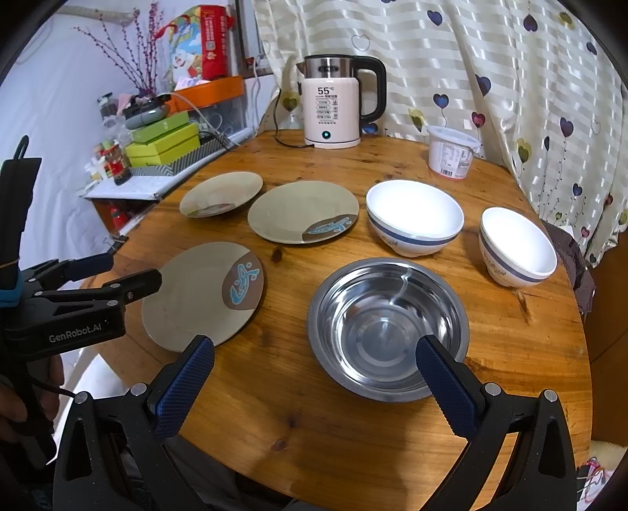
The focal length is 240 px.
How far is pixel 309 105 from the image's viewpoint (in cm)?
46.9

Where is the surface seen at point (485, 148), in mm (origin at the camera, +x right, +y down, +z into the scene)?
(518, -357, 526)

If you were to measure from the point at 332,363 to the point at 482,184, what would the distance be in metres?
0.49

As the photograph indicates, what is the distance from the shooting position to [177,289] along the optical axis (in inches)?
9.91

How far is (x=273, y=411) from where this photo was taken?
0.543 feet

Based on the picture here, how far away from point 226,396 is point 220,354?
4.1 cm

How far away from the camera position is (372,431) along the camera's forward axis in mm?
148

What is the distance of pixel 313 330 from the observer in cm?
17.2

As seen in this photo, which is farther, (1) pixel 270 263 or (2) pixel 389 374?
(1) pixel 270 263

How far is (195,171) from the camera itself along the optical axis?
579 millimetres

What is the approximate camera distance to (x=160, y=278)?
159 mm

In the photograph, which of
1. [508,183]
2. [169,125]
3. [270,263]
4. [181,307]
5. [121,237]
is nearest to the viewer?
[181,307]

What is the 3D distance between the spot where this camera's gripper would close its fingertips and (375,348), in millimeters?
92

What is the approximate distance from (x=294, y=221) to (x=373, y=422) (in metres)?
0.25

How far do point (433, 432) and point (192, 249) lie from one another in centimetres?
32.9

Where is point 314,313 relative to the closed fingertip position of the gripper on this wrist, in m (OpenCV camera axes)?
(-0.001, -0.001, 0.054)

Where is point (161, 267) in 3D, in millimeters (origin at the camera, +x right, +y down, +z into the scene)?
(-210, 0, 288)

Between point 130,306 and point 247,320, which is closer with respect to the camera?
point 247,320

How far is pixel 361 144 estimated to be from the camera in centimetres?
54.6

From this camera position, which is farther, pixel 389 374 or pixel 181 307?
pixel 181 307

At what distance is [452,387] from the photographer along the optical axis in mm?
68

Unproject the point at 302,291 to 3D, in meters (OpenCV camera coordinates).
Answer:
(-0.011, 0.025, 0.247)

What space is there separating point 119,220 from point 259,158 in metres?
0.81

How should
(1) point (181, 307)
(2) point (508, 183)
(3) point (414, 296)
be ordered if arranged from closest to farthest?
1. (3) point (414, 296)
2. (1) point (181, 307)
3. (2) point (508, 183)

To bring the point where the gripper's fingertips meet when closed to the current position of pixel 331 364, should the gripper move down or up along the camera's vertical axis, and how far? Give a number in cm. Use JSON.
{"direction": "down", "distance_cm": 2.8}

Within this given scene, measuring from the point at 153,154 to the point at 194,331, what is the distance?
55.7 centimetres

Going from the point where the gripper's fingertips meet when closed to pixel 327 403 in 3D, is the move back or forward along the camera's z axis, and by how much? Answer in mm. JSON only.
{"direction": "forward", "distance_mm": 39}
